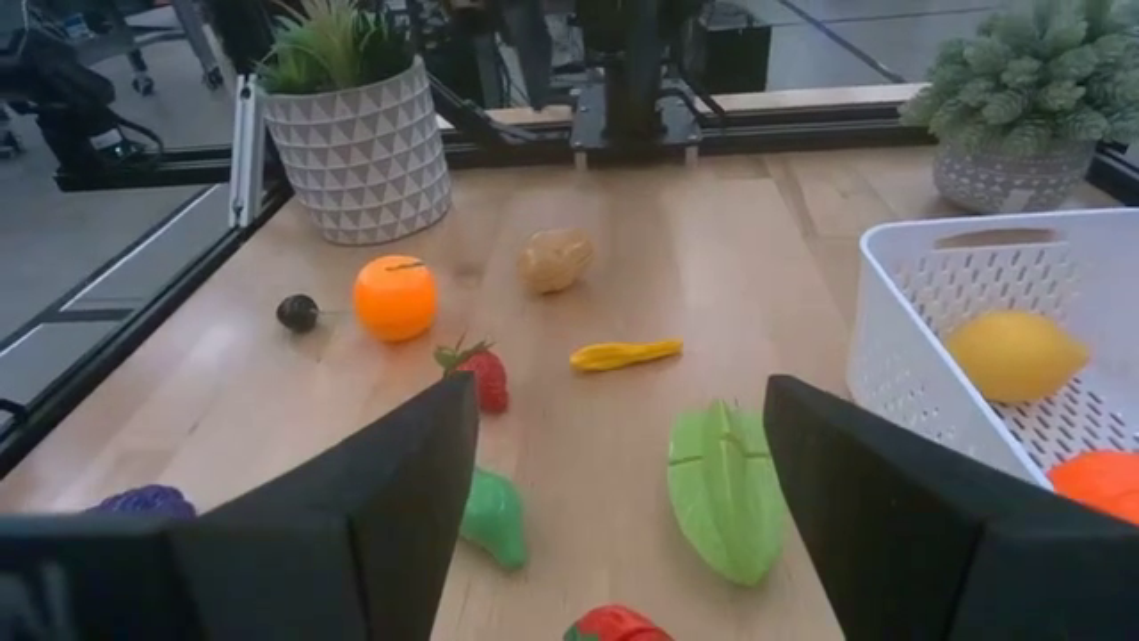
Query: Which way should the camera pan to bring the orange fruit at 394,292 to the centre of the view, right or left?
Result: left
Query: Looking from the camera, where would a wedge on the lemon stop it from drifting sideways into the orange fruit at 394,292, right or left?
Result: left
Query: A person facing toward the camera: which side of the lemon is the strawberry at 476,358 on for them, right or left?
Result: right
